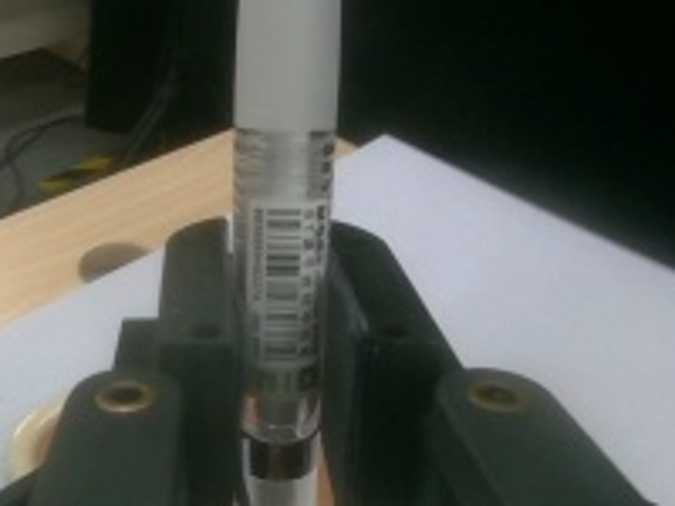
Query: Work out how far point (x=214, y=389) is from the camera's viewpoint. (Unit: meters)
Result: 0.076 m
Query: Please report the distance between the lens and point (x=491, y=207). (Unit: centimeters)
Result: 52.4 cm
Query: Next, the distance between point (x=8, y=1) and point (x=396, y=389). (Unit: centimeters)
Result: 175.6 cm
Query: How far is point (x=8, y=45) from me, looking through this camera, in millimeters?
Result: 1606 mm
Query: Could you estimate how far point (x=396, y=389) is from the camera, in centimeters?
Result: 7.9 cm
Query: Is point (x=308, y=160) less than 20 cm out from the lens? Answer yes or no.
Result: yes
